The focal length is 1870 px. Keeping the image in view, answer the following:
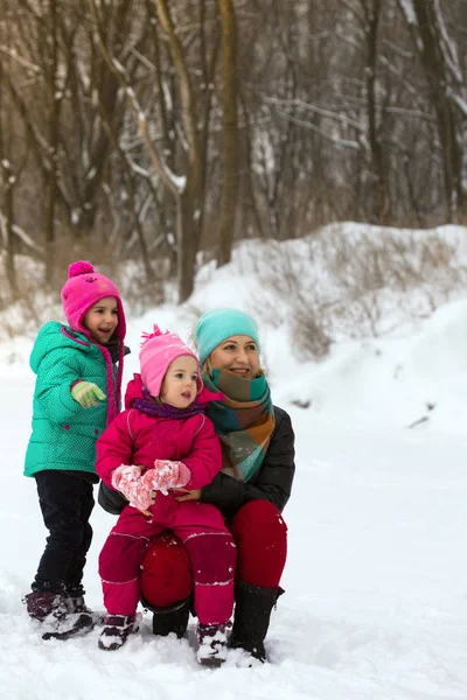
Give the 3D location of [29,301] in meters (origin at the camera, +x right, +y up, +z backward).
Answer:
(-2.79, 0.66, -25.56)

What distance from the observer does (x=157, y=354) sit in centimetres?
587

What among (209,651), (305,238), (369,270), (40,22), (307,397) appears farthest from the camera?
(40,22)

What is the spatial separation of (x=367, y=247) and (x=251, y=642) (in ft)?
48.3

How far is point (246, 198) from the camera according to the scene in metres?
39.5

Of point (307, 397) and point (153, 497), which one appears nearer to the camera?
point (153, 497)

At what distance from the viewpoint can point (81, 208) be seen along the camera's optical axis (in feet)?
100

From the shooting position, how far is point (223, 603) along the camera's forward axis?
18.2 feet

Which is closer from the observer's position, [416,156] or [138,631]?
[138,631]

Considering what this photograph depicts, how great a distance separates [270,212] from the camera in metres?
35.2

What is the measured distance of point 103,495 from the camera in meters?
5.93

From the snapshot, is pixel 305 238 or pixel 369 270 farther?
pixel 305 238

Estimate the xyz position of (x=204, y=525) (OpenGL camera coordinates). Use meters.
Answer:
(-0.09, -0.53, -5.68)

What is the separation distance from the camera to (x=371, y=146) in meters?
27.2

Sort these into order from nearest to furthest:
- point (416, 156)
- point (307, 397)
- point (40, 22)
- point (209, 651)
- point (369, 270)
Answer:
point (209, 651) < point (307, 397) < point (369, 270) < point (40, 22) < point (416, 156)

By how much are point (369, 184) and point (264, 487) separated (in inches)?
1234

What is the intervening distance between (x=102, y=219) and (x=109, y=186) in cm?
143

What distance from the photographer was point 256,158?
1615 inches

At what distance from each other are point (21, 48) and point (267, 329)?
38.9ft

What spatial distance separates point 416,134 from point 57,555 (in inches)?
1351

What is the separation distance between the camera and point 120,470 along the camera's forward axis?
552 centimetres

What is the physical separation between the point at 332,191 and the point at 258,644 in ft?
104

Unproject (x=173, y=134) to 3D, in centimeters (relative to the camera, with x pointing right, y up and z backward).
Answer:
(-104, 371, -3222)
